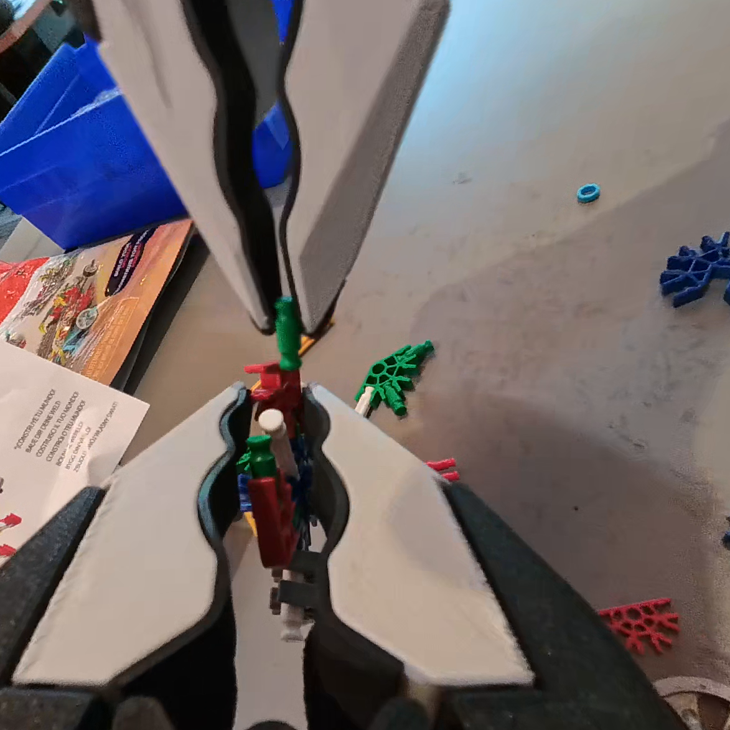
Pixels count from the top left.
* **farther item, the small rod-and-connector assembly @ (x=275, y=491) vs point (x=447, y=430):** point (x=447, y=430)
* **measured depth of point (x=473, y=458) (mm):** 215
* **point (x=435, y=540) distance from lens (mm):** 82
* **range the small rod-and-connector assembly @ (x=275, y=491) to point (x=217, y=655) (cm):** 5
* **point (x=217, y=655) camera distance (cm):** 7
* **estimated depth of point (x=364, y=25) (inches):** 3
